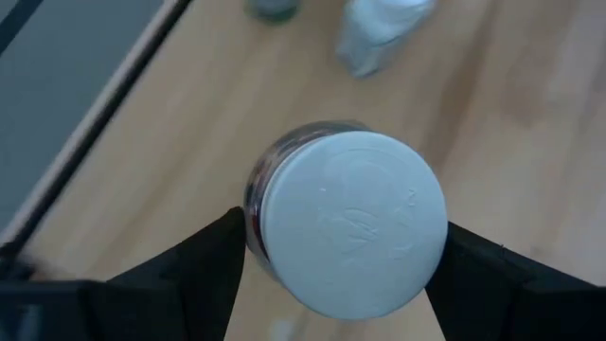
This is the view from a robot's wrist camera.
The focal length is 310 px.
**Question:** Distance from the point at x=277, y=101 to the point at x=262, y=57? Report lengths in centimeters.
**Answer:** 4.0 centimeters

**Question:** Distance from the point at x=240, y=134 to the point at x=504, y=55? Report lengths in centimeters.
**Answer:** 28.5 centimeters

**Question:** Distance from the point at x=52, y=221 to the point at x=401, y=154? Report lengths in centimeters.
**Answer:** 25.4 centimeters

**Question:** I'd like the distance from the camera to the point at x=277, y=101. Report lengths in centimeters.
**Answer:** 24.5 centimeters

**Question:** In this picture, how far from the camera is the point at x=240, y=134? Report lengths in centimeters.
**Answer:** 23.9 centimeters

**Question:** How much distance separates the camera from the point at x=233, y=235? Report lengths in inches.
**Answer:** 3.4 inches

